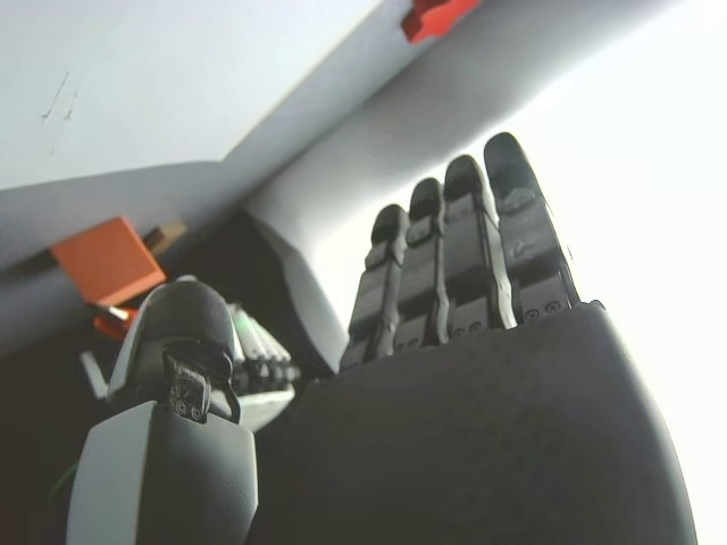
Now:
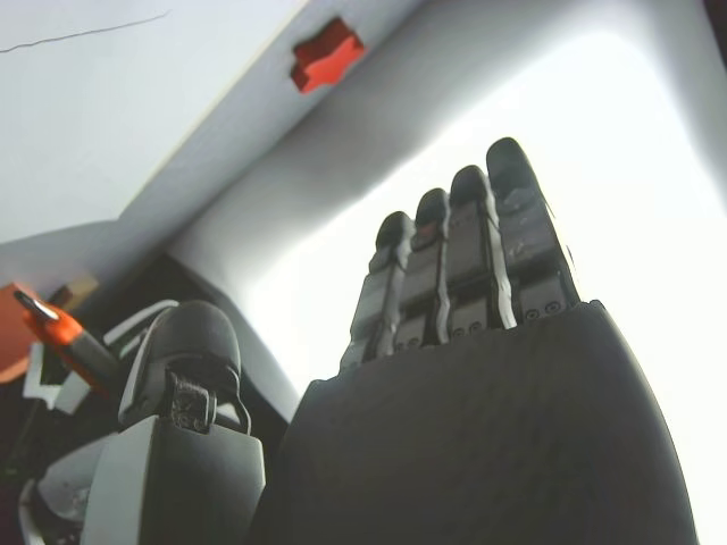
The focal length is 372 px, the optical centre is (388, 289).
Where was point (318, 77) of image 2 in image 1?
[429, 27]
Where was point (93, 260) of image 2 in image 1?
[186, 204]
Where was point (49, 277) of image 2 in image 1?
[146, 216]
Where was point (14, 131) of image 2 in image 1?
[173, 50]
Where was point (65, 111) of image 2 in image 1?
[217, 36]
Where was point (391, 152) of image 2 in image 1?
[481, 114]
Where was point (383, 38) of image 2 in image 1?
out of view
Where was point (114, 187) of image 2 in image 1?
[227, 127]
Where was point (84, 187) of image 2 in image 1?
[205, 123]
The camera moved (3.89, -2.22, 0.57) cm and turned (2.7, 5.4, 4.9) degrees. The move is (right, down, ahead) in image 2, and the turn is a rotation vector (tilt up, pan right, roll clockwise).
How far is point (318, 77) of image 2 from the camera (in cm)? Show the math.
In image 1: (429, 27)
Lens distortion: small
Corrected for the turn = (429, 27) rotated by (-2.7, -5.4, -4.9) degrees = (372, 52)
Parallax in x = 372 - 318 = 54 px
Pixels from centre = 372 - 388 = -16 px
Depth = (focal length * move right - pixels from centre * move ahead) / parallax = (372 * 3.89 - (-16) * 0.57) / 54 = (1447.08 - (-9.12)) / 54 = 1456.2 / 54 = 27.0 cm
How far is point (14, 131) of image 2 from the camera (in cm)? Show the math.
In image 1: (173, 50)
Lens distortion: too large to triangulate
Depth by eye ≈ 15.2 cm
